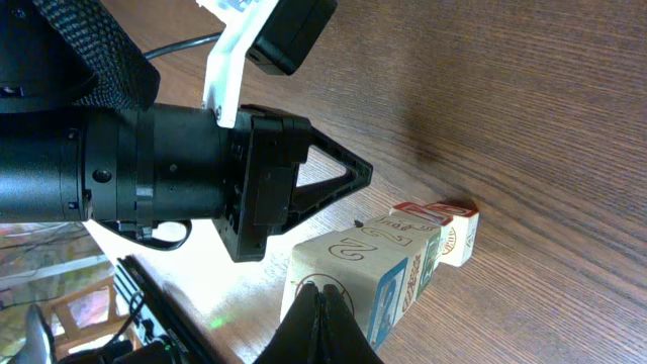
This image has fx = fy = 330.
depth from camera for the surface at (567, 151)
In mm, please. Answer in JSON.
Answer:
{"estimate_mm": 180}
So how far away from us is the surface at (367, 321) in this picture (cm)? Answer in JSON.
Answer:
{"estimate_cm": 9.5}
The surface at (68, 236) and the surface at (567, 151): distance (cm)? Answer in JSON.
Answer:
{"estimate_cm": 247.6}
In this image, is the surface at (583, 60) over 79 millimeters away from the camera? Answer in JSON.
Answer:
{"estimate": true}
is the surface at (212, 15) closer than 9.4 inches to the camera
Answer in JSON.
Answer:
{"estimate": false}
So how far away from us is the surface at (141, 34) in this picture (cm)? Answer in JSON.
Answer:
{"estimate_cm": 45.6}
